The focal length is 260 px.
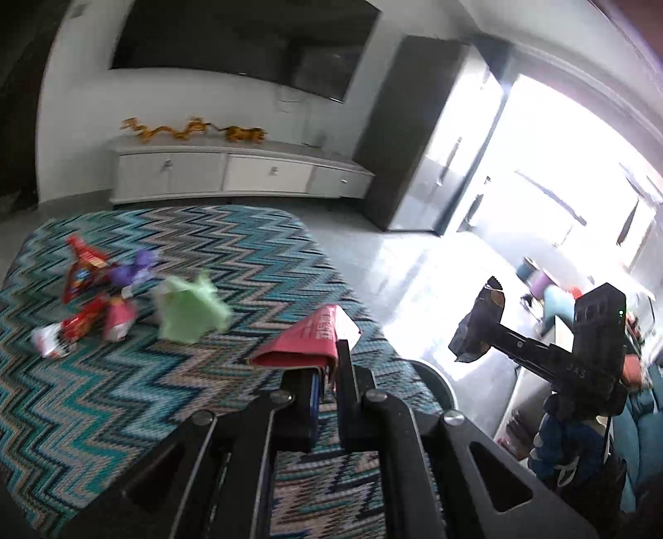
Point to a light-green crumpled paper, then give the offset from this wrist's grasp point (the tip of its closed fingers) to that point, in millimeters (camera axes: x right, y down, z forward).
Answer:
(190,317), offset (-142, 5, 103)

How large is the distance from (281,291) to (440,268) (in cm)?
176.9

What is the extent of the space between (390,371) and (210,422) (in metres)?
0.275

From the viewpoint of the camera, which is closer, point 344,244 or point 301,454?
point 301,454

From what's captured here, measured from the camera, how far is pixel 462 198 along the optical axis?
2260mm

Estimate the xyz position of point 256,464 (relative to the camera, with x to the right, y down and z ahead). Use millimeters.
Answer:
(-18, 47, 50)

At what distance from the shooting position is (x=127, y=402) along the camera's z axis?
159 mm

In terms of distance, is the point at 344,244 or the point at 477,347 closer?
the point at 477,347

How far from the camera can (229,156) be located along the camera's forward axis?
3.830ft

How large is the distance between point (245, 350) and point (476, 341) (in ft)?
0.761

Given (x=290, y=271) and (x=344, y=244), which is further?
(x=344, y=244)

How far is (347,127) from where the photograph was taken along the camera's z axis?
1.773 m

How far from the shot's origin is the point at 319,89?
136.4 cm

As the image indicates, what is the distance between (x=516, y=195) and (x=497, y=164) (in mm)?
657

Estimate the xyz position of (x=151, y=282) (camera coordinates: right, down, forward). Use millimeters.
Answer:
(-231, 4, 275)

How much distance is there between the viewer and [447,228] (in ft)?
8.063

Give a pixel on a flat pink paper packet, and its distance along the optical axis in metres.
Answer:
(308,342), 0.111 metres

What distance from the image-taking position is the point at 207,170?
114.1cm

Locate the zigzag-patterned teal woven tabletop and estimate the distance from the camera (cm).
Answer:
[124,398], 16.1 cm

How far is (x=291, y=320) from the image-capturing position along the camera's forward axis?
319 millimetres
